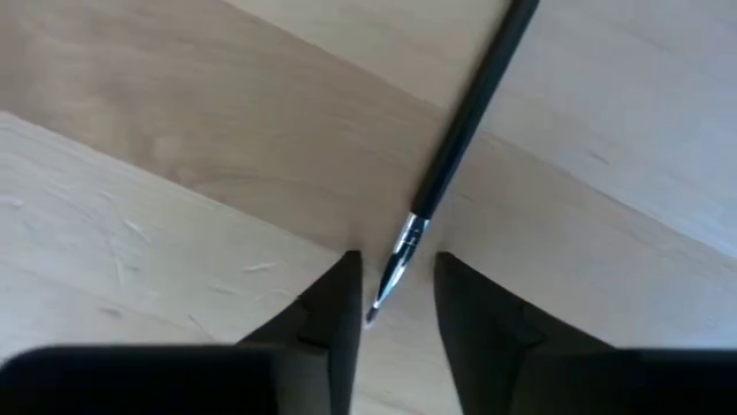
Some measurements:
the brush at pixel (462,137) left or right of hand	right
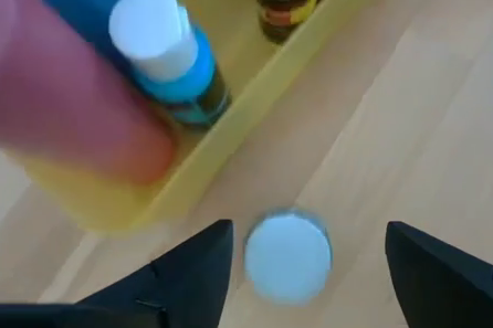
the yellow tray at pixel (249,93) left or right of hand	left
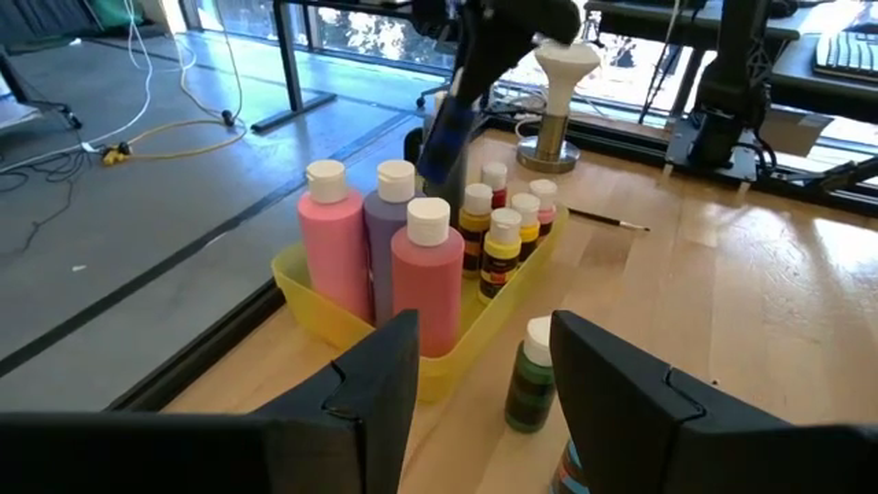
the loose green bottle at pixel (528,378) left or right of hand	right
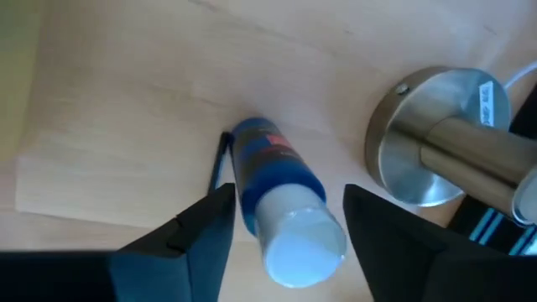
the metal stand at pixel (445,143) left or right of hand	right
